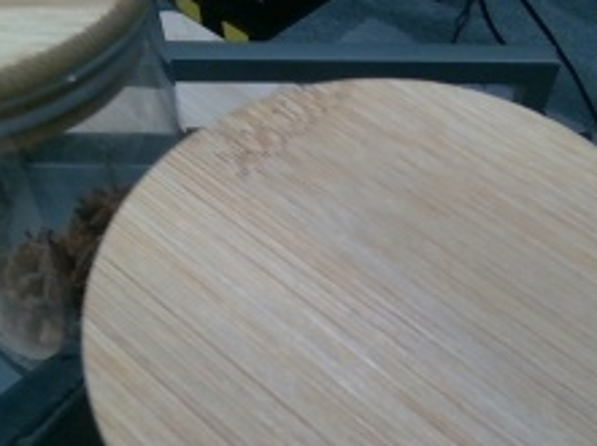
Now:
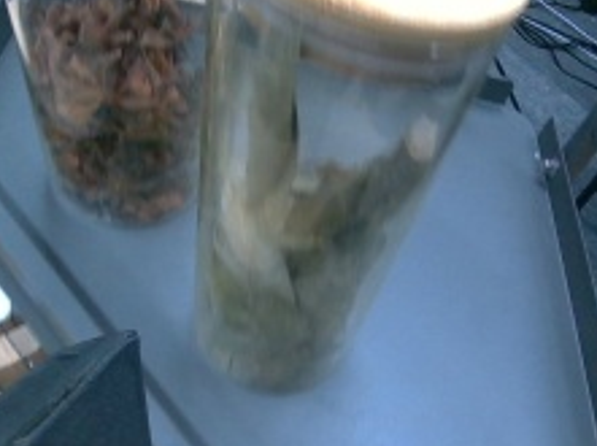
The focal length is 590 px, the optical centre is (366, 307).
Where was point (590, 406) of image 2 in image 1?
out of view
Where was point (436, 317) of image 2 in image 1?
out of view
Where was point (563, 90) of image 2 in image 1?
out of view
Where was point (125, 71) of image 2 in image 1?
hidden
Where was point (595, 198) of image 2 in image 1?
out of view
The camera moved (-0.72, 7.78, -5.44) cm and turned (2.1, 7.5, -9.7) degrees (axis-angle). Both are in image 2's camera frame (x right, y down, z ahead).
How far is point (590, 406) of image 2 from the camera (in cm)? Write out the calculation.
In image 1: out of view, so can't triangulate
Depth ≈ 26.3 cm
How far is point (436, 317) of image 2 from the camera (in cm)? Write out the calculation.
In image 1: out of view, so can't triangulate
Depth ≈ 26.7 cm
